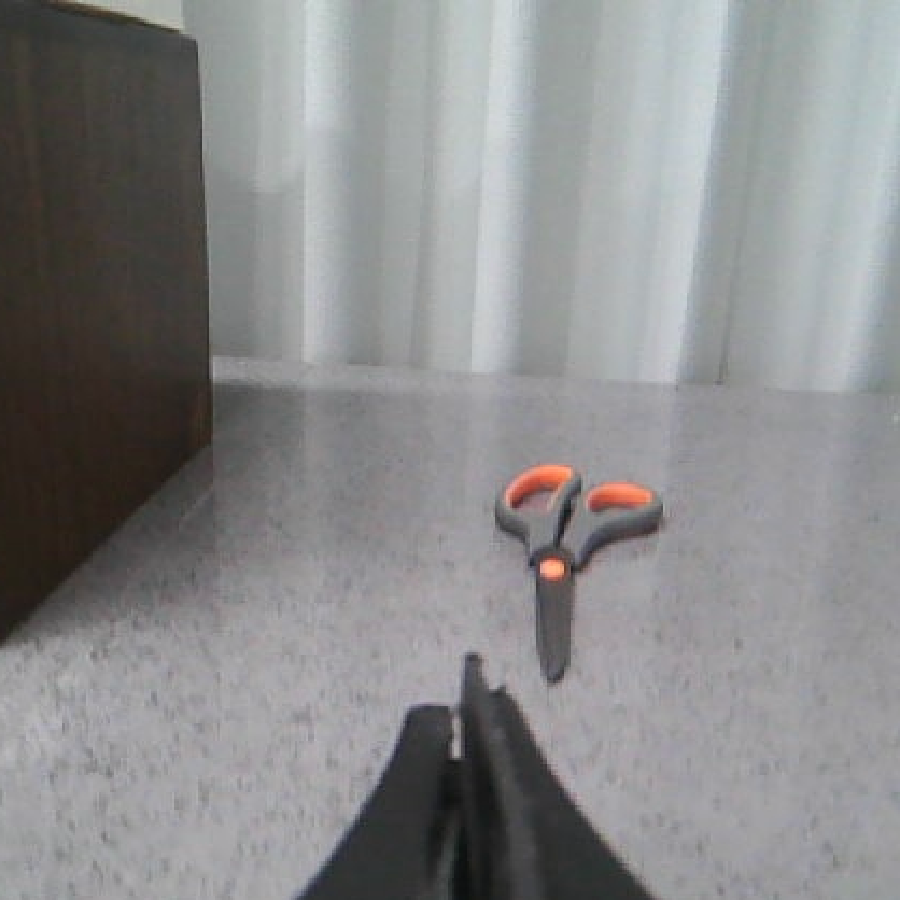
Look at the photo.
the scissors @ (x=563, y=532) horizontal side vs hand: right
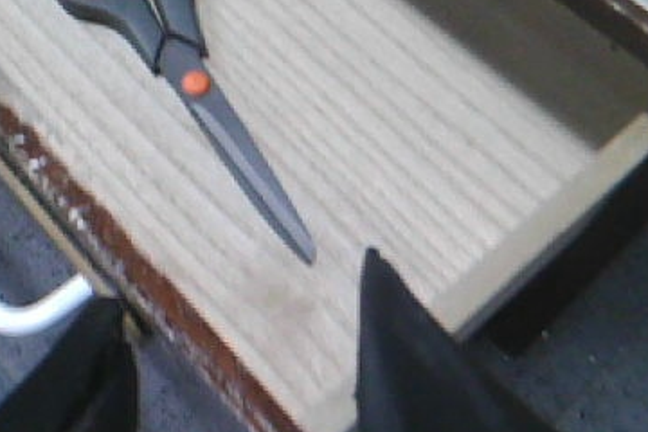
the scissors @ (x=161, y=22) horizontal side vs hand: left
